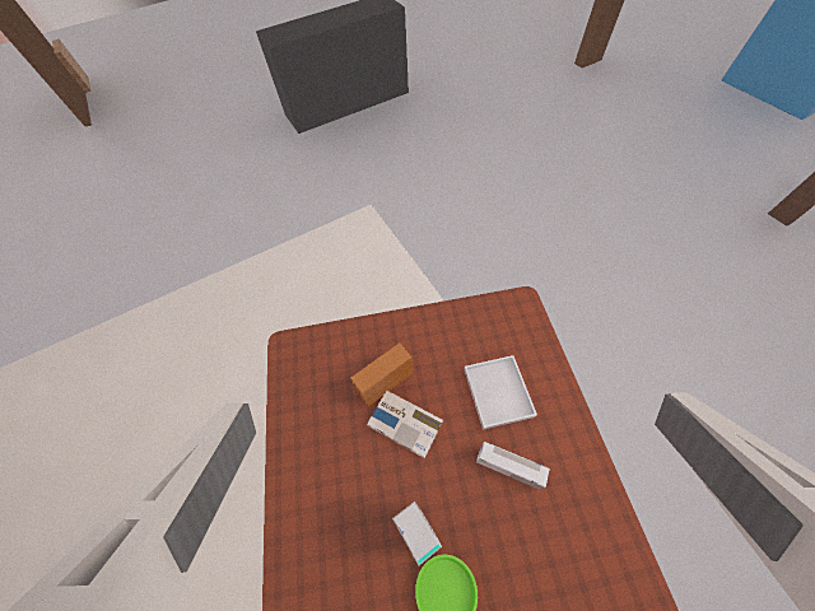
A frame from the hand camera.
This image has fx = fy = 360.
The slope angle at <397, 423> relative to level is 0 deg.
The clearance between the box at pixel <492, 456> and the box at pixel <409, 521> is 71 mm.
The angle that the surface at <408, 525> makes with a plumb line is 90 deg.
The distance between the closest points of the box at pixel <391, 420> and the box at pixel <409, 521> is 42 mm.
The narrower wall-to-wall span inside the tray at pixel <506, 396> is 54 mm.
